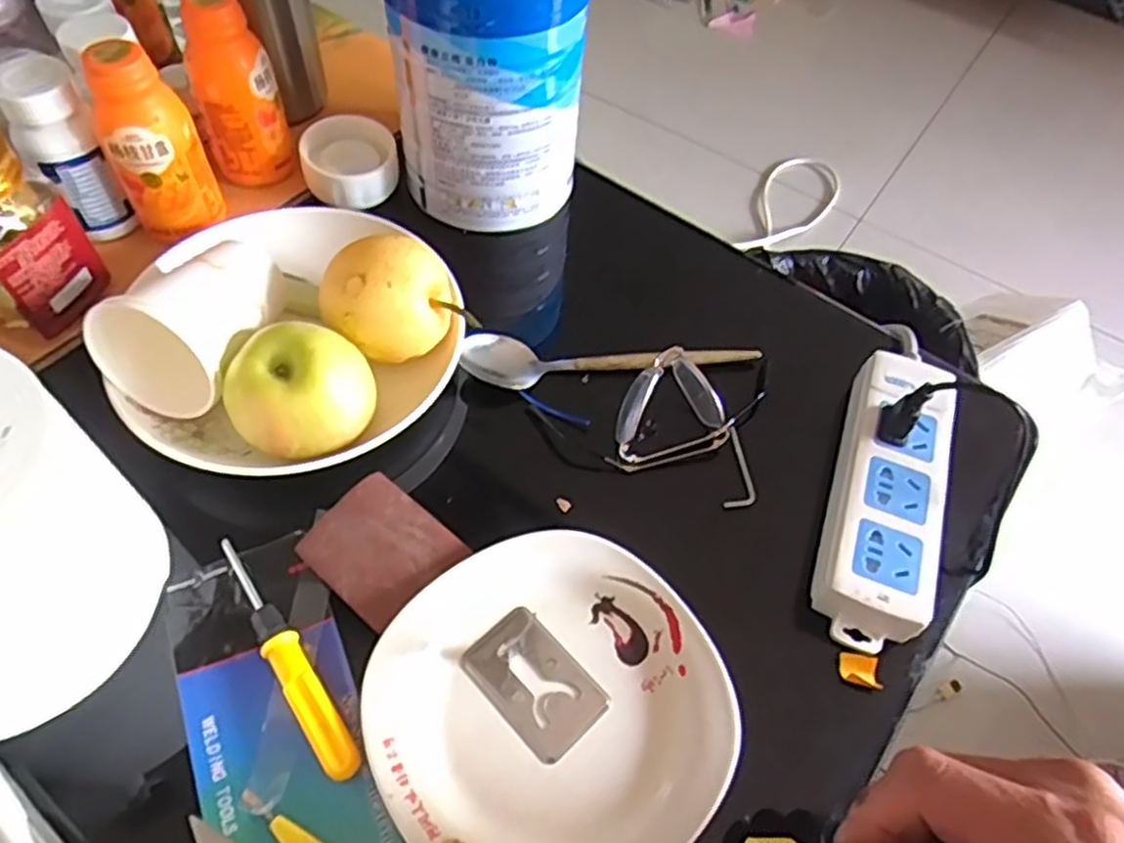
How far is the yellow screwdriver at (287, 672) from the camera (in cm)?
36.2
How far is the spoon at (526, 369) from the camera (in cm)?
47.6
